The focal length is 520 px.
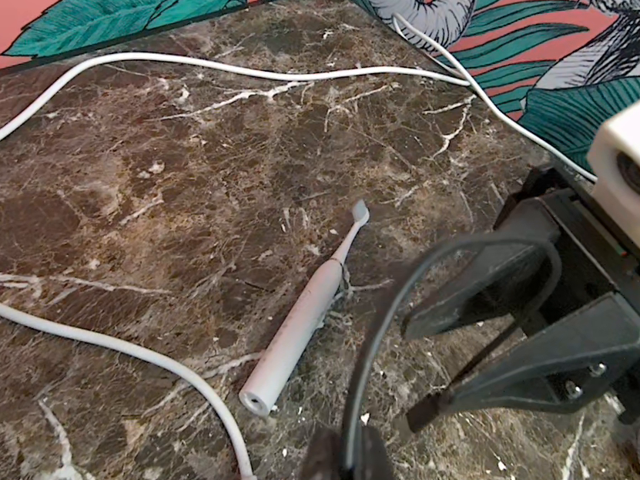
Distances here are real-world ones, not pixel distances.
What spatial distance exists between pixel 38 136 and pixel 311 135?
267mm

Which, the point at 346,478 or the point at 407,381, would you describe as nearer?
the point at 346,478

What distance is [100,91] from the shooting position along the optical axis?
0.532 meters

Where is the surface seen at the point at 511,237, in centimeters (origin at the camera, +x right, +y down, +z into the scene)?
(8.2, -0.2, 21.8)

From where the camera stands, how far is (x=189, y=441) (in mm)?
371

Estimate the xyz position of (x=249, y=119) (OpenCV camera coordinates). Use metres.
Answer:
(-0.076, -0.127, 0.567)

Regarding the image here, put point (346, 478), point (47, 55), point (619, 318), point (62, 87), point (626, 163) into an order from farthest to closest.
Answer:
point (47, 55) > point (62, 87) > point (619, 318) > point (626, 163) > point (346, 478)

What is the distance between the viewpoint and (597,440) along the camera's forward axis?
45.3 centimetres

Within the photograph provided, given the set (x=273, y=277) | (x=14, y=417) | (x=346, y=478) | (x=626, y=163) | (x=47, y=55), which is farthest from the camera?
(x=47, y=55)

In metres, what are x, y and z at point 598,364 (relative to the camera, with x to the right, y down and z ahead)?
(0.105, 0.042, 0.197)

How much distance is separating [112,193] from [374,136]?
297 millimetres

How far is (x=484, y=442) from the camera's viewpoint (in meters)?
0.426

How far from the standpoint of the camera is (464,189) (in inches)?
23.51

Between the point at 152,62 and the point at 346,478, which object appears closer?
the point at 346,478

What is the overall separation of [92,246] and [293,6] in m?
0.469

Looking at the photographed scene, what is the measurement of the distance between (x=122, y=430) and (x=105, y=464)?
0.80 inches

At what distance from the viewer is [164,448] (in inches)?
14.35

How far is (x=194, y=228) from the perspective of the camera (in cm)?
46.7

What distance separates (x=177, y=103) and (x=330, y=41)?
26.1 cm

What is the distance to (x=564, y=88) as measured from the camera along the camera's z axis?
0.720 meters

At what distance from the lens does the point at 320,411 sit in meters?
0.405

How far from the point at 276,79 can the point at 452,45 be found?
1.142ft

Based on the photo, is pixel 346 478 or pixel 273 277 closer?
pixel 346 478
